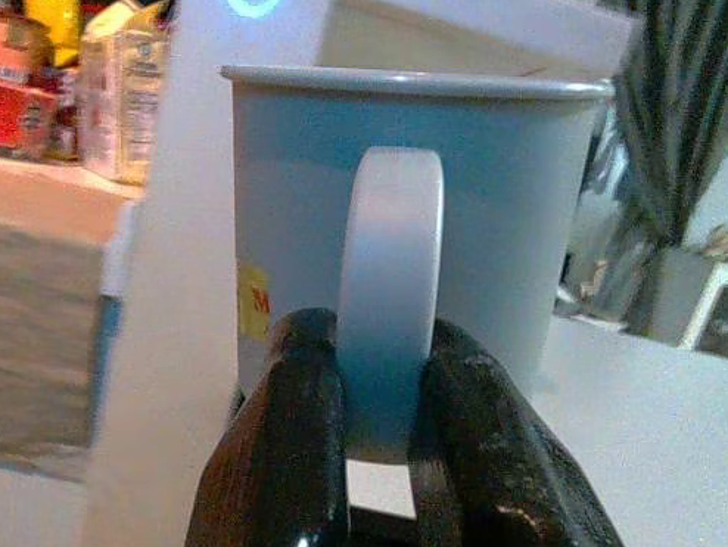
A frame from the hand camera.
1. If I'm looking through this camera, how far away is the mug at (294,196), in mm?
Approximately 116 millimeters.
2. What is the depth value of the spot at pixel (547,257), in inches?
Approximately 5.1 inches.
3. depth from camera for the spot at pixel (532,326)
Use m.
Approximately 0.135 meters.
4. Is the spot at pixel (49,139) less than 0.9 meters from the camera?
Yes.
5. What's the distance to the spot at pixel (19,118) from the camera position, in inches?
Approximately 25.4 inches.
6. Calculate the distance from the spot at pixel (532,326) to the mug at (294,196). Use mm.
Approximately 60 millimeters.
